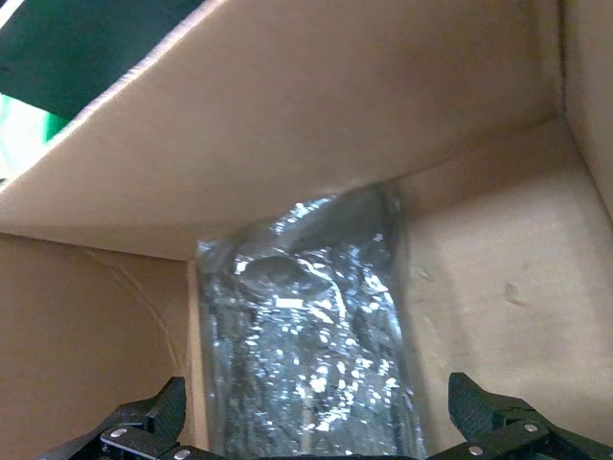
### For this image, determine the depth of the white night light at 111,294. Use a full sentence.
The camera can't see the white night light from here.

### Distance of the box walls at 288,126 from the lens? Tell me briefly.
Depth: 174 mm.

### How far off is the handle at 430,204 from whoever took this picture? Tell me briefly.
I can't tell, because I don't see any handle.

### Which has the lower depth value, the spot at pixel 460,215 or the spot at pixel 385,18? Tell me briefly.
Looks like the spot at pixel 385,18.

